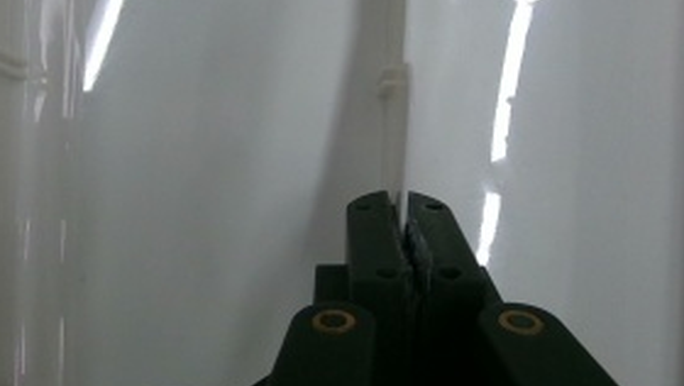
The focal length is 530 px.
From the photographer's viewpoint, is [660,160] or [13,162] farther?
[660,160]

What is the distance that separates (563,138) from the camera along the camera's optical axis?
0.488 ft

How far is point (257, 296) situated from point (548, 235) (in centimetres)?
8.4

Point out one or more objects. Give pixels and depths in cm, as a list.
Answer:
- lid [196, 152]: 13.8 cm

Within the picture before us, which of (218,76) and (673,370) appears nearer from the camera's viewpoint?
(218,76)

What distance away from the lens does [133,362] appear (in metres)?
0.141

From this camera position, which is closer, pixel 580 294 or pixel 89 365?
pixel 89 365

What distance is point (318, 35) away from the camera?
0.455 ft

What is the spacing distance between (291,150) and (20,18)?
2.68 inches

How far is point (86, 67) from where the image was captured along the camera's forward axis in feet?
0.438

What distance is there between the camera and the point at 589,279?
0.501ft

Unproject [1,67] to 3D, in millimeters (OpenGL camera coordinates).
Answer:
(-66, 24, -103)

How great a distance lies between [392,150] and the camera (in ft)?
0.449

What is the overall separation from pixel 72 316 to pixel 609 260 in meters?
0.149

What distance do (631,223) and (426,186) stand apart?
0.210ft

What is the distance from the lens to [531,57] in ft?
0.479

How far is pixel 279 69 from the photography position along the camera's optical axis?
138 millimetres

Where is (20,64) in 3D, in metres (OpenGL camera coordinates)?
(-0.068, 0.027, -0.113)
